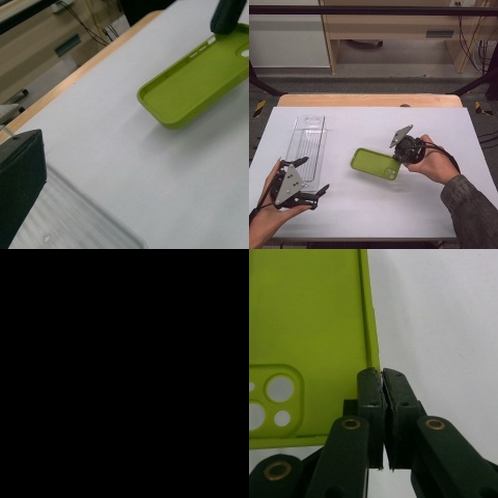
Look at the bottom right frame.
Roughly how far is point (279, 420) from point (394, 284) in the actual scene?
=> 16.1 centimetres.
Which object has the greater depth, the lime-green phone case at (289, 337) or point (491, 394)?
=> Point (491, 394).
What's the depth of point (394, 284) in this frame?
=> 20.3 centimetres.
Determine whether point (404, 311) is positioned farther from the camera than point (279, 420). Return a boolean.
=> True
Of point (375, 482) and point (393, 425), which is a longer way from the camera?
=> Point (375, 482).
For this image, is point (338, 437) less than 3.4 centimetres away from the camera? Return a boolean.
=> False
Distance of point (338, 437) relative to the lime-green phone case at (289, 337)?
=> 5.6 centimetres.
